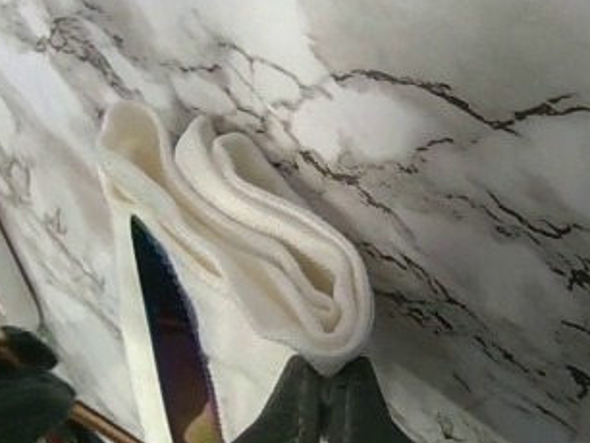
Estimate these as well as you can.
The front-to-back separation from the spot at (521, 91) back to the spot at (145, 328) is 113 mm.
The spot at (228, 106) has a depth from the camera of 161 mm.
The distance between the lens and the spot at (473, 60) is 102 mm.
